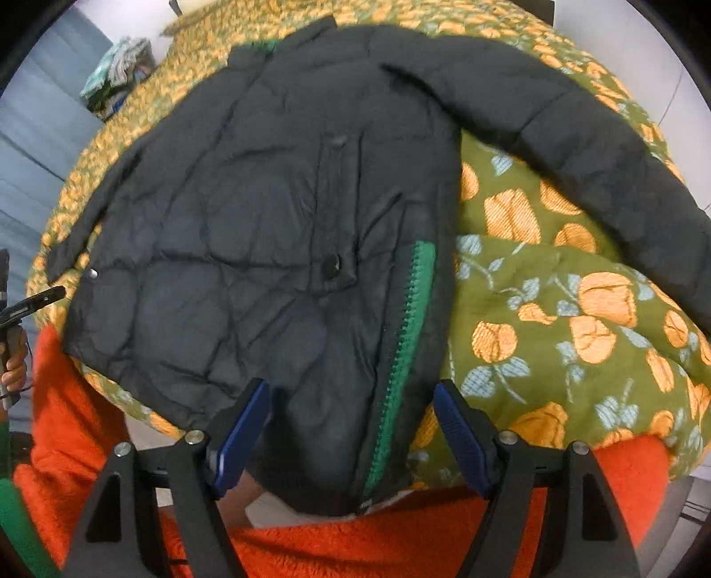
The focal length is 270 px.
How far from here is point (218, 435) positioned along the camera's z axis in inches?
2.80

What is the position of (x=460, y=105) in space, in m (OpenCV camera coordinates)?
(0.082, -0.151, 0.151)

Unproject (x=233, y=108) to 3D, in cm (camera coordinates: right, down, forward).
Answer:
(-14.8, -25.0, 25.4)

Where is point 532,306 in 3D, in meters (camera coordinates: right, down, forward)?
(0.106, 0.000, 0.134)

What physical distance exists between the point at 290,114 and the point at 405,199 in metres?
0.17

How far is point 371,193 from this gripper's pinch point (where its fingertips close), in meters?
0.10

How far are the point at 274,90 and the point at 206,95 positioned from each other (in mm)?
184

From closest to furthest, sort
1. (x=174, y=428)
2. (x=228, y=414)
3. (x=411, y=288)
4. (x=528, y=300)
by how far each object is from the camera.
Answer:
(x=228, y=414), (x=411, y=288), (x=528, y=300), (x=174, y=428)

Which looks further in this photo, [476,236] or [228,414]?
[476,236]

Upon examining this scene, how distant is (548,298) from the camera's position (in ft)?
0.44

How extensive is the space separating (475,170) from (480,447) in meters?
0.18

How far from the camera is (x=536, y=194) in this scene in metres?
0.15

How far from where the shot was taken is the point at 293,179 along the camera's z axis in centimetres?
17.0

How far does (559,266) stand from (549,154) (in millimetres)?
83

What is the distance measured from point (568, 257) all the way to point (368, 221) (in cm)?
13.8

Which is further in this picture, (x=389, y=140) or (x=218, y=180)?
(x=218, y=180)

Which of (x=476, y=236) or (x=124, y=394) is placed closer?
(x=476, y=236)

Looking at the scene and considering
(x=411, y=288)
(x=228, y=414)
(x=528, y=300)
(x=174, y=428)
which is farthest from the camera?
(x=174, y=428)

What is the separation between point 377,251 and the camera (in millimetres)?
125

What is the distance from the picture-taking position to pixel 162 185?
23.6 centimetres

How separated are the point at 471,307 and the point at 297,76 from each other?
0.31 meters

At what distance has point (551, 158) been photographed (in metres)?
0.13

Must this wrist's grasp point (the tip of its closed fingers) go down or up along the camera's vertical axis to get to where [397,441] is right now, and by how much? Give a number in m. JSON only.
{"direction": "down", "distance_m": 0.022}

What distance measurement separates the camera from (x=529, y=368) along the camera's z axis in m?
0.11

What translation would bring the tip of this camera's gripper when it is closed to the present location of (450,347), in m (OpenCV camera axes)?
(0.049, -0.016, 0.001)

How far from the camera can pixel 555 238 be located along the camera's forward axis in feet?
0.48

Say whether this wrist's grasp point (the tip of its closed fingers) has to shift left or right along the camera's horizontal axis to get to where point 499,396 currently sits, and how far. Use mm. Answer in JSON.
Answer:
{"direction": "right", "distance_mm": 69}
